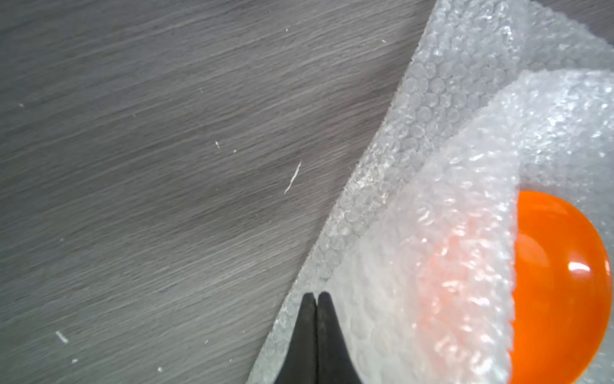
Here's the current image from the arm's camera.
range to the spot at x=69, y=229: 13.9 cm
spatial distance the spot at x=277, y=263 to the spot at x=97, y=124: 14.5 cm
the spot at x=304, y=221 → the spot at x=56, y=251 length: 16.3 cm
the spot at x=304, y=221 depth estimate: 15.2 cm
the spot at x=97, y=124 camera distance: 13.8 cm
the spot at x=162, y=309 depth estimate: 14.7 cm
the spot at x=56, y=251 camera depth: 13.9 cm
